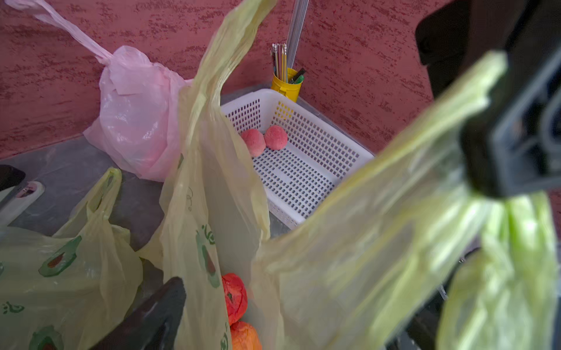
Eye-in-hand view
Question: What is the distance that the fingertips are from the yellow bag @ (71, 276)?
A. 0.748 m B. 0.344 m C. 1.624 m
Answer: B

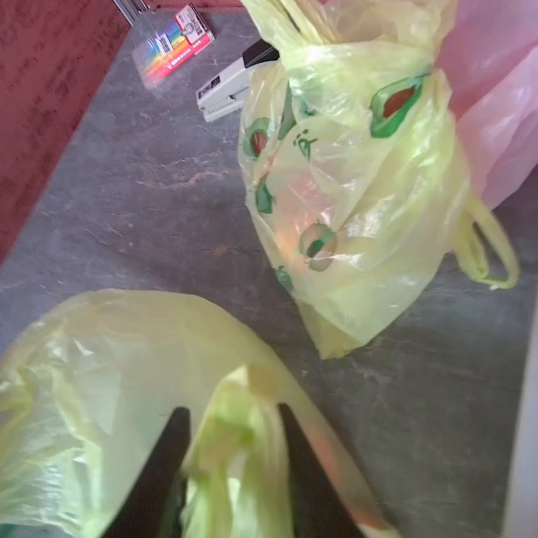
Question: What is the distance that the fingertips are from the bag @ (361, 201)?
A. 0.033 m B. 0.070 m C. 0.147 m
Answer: C

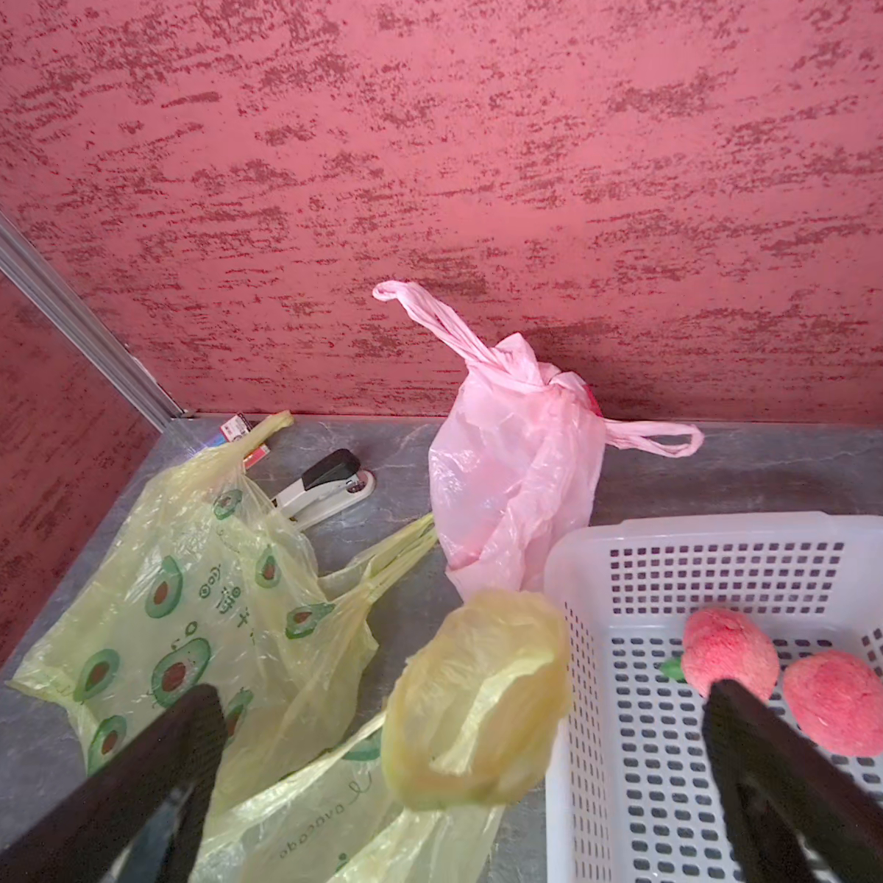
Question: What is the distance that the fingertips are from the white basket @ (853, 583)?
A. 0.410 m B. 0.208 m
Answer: A

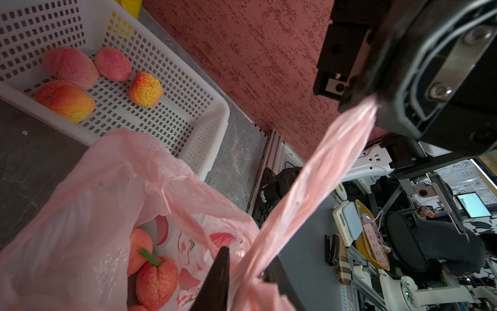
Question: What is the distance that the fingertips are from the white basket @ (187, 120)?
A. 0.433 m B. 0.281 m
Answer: A

